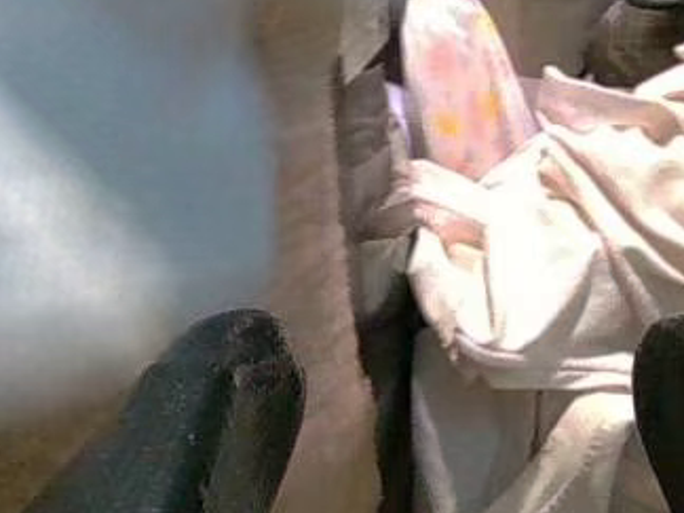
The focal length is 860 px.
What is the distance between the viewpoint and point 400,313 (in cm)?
40.1

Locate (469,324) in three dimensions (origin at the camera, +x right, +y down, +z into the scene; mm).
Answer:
(58, 31, 388)

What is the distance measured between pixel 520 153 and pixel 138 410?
0.388 metres

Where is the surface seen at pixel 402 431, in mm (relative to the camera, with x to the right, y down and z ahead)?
(29, 85, 414)

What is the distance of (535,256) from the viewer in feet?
1.292

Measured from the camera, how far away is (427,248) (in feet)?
1.323

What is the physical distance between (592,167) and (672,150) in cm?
3.8

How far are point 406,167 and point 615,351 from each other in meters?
0.136

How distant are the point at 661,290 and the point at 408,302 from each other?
11.8 centimetres

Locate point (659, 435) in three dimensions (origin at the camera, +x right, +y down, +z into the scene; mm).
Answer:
(38, 21, 100)

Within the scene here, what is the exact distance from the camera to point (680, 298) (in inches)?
15.33

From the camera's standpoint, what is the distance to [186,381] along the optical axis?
7.9cm

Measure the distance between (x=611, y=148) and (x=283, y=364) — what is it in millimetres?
348

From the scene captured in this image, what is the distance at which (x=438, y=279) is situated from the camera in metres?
0.393

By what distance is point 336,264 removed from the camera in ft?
1.103

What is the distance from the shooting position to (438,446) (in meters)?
0.413

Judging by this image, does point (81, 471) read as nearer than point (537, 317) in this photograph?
Yes

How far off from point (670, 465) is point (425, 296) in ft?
0.977

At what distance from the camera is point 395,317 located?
1.311 feet
